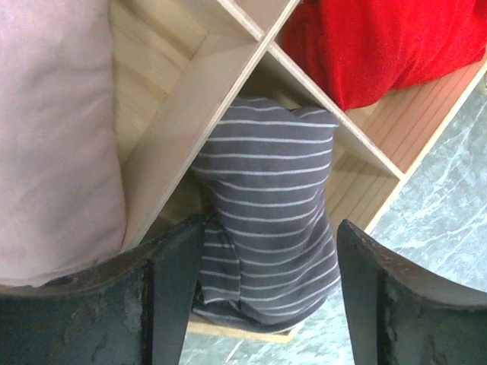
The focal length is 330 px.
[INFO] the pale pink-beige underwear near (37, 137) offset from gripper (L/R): left: 5.7 centimeters
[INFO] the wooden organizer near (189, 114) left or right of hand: left
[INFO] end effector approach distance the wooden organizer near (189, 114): 1.3 centimeters
